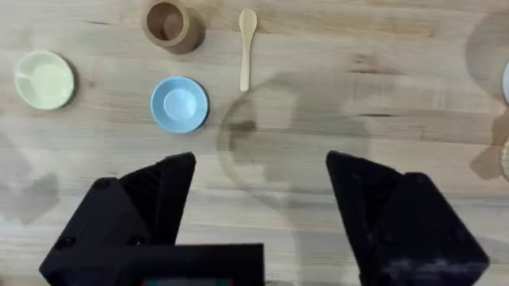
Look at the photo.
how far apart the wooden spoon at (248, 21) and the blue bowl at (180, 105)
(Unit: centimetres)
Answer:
14.8 cm
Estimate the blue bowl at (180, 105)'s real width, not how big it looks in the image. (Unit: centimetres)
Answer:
7.9 cm
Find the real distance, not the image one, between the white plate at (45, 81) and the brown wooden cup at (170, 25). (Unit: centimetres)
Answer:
19.2 cm
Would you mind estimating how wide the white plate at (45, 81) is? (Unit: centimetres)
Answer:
8.0 cm
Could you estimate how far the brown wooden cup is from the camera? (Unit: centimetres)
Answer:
38.5 cm
